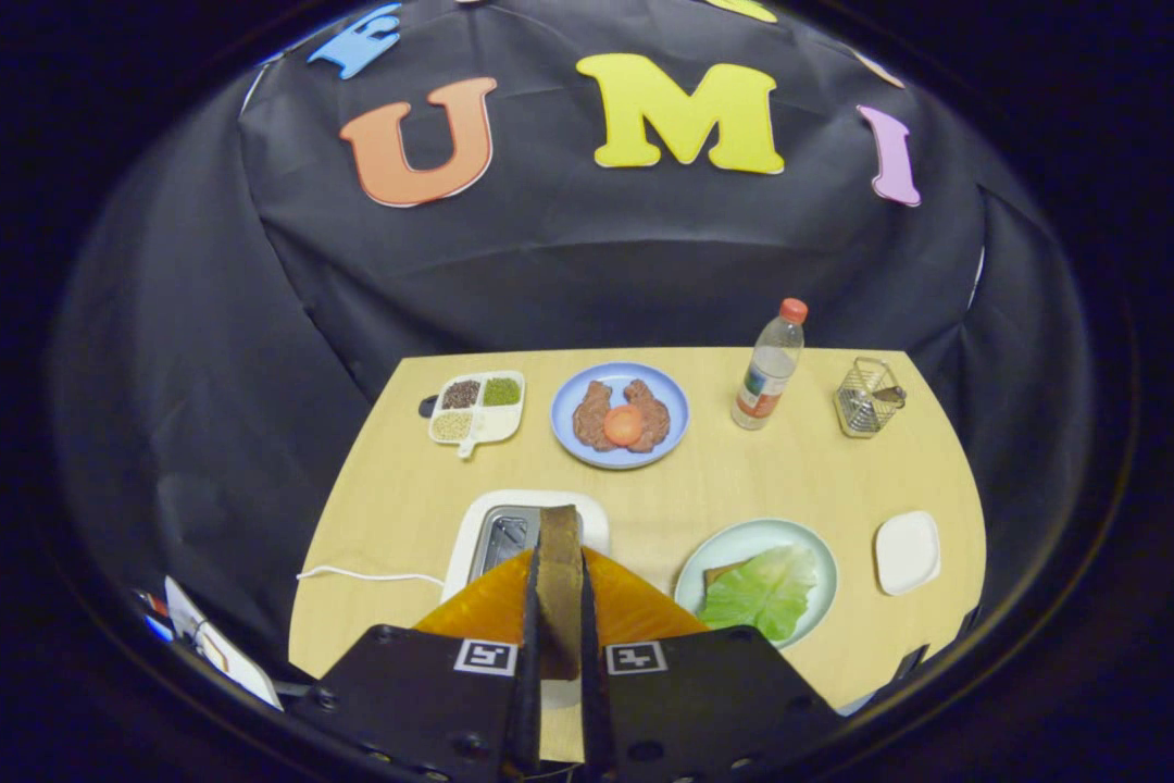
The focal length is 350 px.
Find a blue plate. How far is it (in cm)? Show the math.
Pixel: (613, 373)
Opposite edges: (551, 415), (688, 415)
Size in pixels = 688 − 551 = 137 px
Actual size ≈ 20.8 cm
Distance = focal length × actual size ÷ size in pixels = 350 × 20.8 ÷ 137 = 53.1 cm
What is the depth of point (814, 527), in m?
0.355
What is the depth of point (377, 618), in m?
0.324
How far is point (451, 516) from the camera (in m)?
0.443
